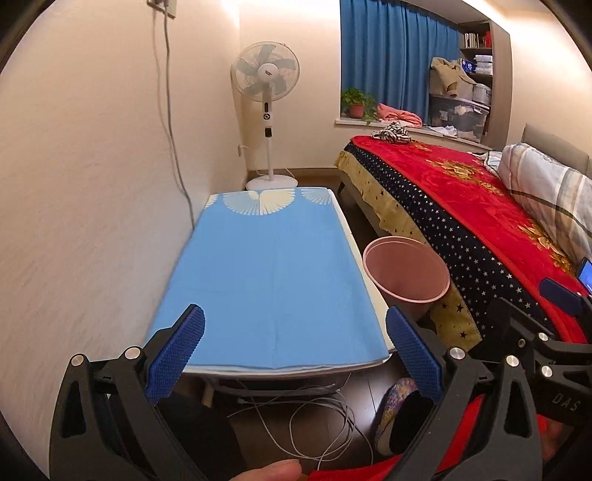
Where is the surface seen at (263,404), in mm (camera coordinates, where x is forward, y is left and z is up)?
(510, 94, -453)

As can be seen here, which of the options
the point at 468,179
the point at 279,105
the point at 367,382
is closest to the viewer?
the point at 367,382

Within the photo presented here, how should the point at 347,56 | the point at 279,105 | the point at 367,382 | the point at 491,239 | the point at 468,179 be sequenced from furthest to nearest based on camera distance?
the point at 347,56, the point at 279,105, the point at 468,179, the point at 367,382, the point at 491,239

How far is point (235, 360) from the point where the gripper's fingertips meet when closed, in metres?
0.278

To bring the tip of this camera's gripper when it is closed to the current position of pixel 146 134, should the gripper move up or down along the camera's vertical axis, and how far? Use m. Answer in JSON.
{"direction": "up", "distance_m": 0.264}

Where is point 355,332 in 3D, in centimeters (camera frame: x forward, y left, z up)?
(37.7, -10.4, -16.3)

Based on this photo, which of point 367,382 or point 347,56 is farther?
point 347,56

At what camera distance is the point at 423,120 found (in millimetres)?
2163

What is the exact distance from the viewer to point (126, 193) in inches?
12.71

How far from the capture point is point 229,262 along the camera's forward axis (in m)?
0.541

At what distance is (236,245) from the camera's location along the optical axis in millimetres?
599

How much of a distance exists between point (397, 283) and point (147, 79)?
902mm

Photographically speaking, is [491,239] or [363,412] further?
[363,412]

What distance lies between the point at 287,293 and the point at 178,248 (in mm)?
324

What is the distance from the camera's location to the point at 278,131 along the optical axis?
1678 millimetres

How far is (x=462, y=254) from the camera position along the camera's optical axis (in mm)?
456

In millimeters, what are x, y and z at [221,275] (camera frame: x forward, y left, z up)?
(507, 177, -78)

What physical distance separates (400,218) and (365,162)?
45.5cm

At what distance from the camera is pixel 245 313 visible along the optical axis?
1.376 feet

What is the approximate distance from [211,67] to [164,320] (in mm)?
980

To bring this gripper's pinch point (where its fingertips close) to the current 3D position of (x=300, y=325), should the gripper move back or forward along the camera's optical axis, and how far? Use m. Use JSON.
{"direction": "forward", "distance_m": 0.268}

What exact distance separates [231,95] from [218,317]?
1.312 meters

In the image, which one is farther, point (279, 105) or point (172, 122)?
point (279, 105)

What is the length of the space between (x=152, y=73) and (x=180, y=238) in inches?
17.46

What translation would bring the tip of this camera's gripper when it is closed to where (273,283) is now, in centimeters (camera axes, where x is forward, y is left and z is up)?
(35.5, 5.0, -5.6)

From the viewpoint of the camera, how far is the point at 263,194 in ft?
2.785

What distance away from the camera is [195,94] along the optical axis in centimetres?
61.2
